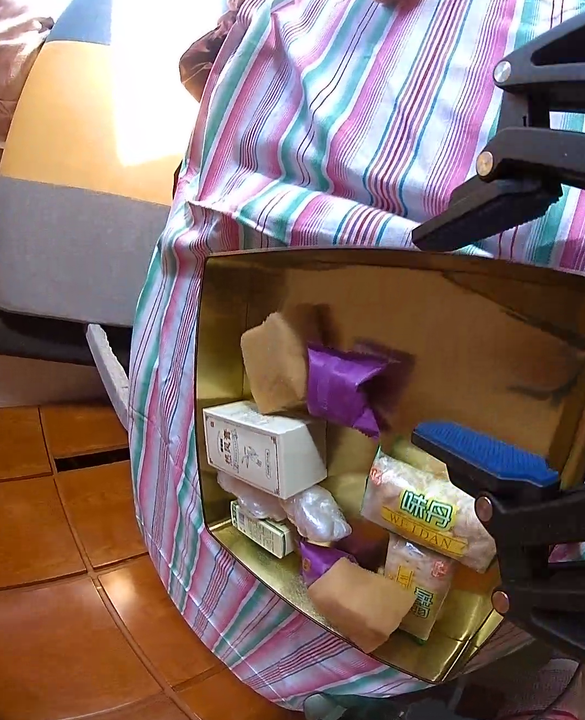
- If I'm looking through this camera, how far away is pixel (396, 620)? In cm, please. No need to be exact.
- ~16 centimetres
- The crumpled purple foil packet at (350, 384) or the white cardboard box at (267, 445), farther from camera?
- the white cardboard box
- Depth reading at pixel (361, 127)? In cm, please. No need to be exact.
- ~21 centimetres
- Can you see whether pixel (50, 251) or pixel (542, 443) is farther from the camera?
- pixel (50, 251)
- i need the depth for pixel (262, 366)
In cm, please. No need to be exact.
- ~25 centimetres
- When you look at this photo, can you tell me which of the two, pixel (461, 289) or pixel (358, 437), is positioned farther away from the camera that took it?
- pixel (358, 437)
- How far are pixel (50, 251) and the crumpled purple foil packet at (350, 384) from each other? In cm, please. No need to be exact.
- ~90 centimetres
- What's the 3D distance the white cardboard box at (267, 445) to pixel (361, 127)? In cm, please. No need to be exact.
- ~24 centimetres
